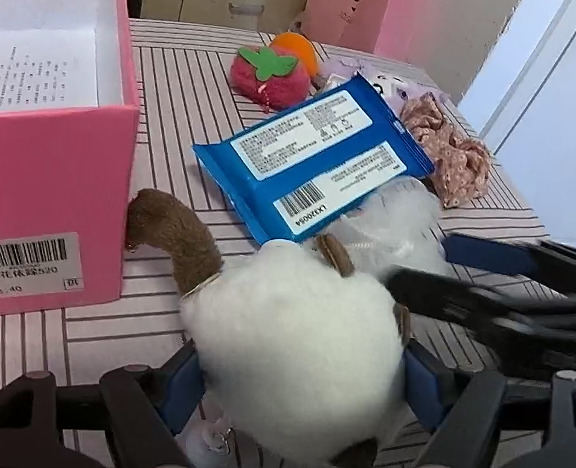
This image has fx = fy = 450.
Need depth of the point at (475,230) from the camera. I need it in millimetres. 334 millimetres
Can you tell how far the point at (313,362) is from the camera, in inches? 4.8 inches
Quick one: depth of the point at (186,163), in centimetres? 28.0 centimetres
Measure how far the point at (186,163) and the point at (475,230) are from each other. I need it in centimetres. 22.2 centimetres
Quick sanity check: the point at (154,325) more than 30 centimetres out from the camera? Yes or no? no
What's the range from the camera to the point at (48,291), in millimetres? 173 millimetres
